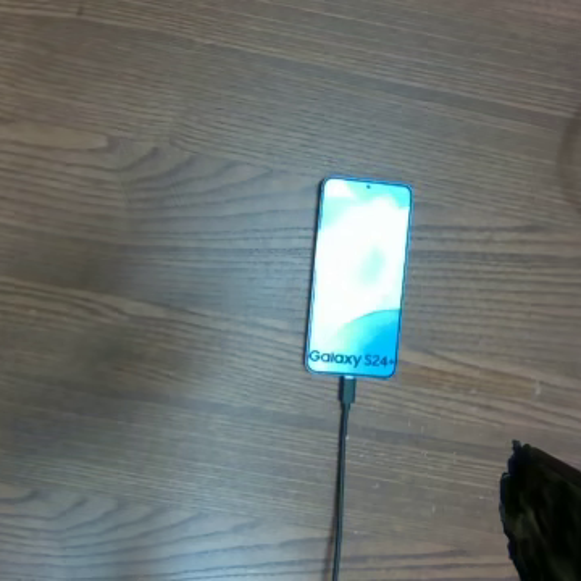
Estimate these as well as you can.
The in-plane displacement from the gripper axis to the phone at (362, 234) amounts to 11 centimeters to the right and 7 centimeters down.
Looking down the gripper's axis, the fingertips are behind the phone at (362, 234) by 33 centimeters.
